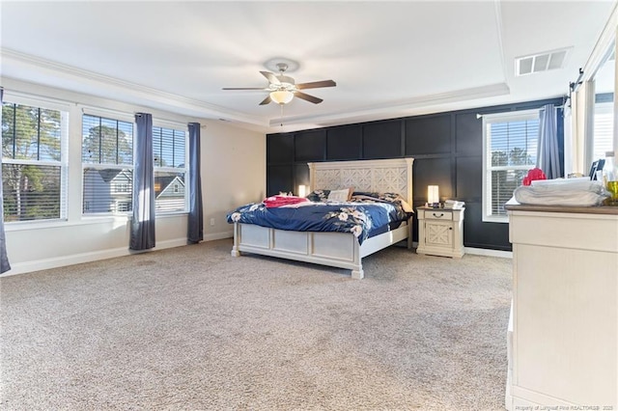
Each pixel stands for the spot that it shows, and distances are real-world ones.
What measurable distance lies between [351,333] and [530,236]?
4.56 feet

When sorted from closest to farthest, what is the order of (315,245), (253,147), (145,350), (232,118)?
(145,350), (315,245), (232,118), (253,147)

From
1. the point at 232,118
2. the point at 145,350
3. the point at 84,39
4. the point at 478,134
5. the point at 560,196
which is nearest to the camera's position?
the point at 560,196

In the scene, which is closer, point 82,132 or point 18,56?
point 18,56

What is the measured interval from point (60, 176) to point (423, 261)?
17.5 ft

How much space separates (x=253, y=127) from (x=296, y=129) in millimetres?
972

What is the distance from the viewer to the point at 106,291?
327 cm

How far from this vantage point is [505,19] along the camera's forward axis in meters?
2.43

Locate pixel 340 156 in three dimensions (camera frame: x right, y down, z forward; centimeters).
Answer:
(66, -102, 653)

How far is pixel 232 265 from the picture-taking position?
4348 millimetres

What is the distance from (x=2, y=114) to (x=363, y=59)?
4.44 m

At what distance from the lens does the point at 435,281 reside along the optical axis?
3.63 metres

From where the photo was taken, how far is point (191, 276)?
12.6 ft

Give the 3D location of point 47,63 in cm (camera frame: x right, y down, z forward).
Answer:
(-303, -165, 361)

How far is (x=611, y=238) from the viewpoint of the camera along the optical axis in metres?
1.29

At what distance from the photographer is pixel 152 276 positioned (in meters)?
3.85

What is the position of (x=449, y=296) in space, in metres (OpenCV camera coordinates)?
(1.41, 0.91, 3.11)

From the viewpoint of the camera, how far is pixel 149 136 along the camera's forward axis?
512 centimetres

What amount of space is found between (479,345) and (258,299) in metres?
1.90

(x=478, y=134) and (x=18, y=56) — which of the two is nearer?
(x=18, y=56)

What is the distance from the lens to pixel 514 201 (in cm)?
168

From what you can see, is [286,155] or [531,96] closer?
[531,96]

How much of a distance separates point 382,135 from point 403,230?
6.24 feet
